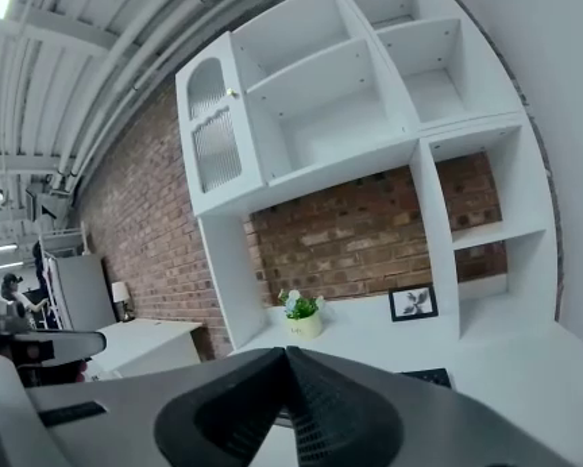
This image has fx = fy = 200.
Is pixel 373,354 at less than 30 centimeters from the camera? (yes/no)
No
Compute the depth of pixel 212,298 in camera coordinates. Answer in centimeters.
112.0 centimeters
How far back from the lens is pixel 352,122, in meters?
0.681 meters
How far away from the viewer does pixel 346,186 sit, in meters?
0.780 meters
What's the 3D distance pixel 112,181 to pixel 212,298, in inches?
66.8 inches
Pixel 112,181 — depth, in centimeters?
164.5 centimeters
